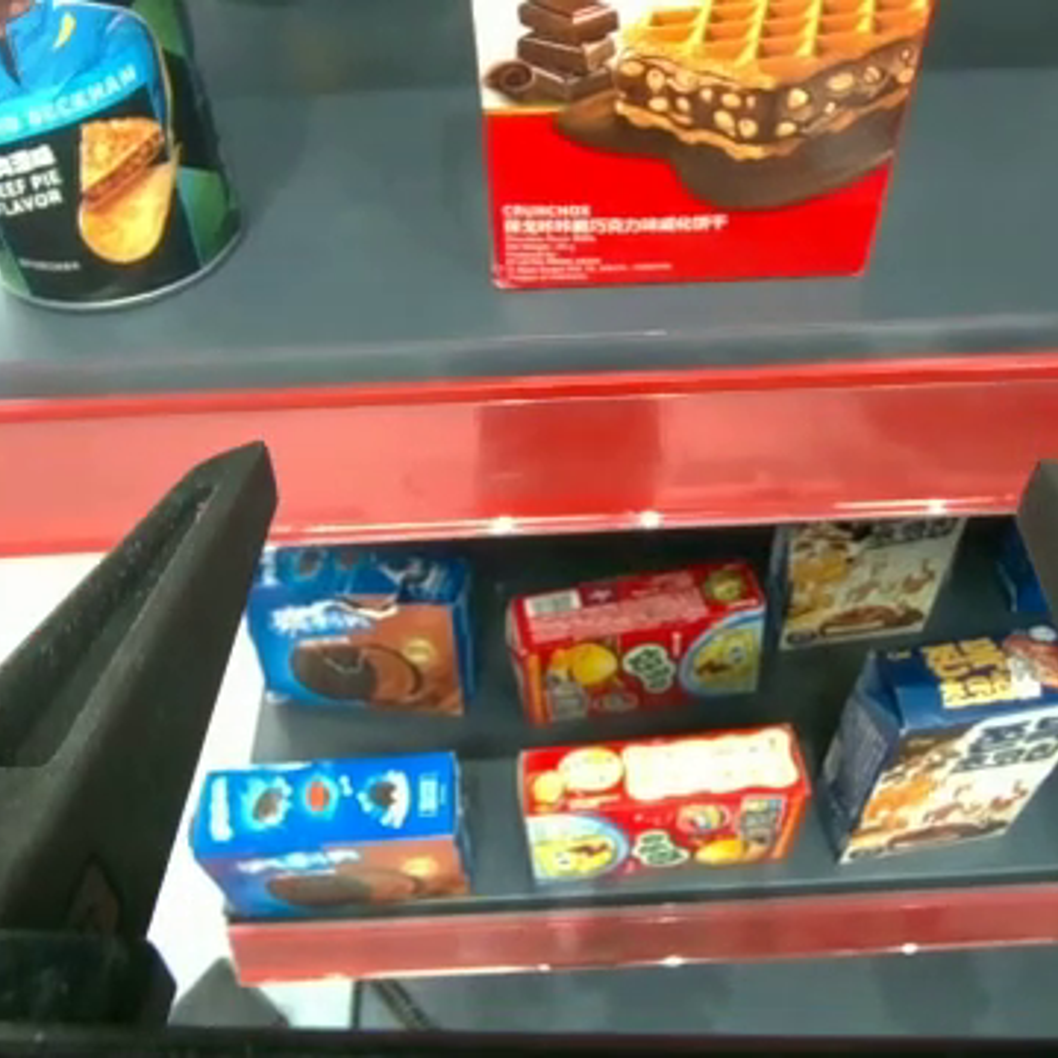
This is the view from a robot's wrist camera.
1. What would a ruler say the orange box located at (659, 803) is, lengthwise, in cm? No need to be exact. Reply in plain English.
The estimate for the length of the orange box located at (659, 803) is 14cm.
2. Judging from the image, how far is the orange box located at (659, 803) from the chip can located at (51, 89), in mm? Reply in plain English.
A string stretched from the orange box located at (659, 803) to the chip can located at (51, 89) would measure 384mm.
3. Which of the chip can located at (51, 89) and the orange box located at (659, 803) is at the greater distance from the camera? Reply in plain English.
Of the chip can located at (51, 89) and the orange box located at (659, 803), the camera is farther from the orange box.
